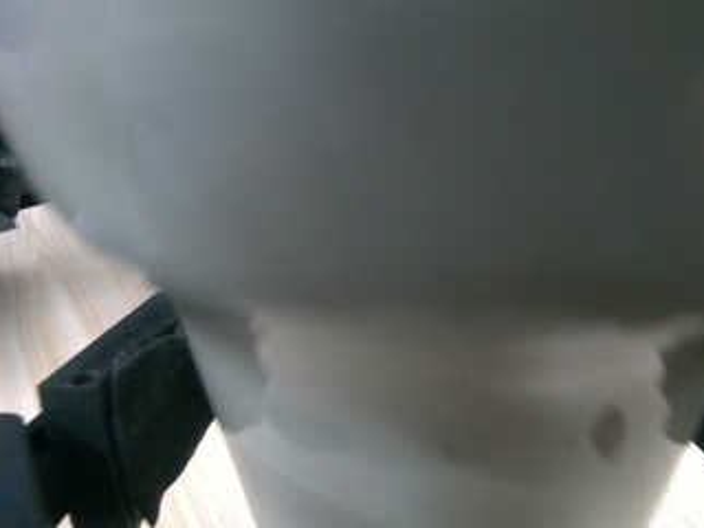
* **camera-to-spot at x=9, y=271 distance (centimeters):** 30.9
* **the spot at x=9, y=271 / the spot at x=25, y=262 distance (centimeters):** 1.0
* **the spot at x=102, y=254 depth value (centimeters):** 31.9
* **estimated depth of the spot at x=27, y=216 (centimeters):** 37.1
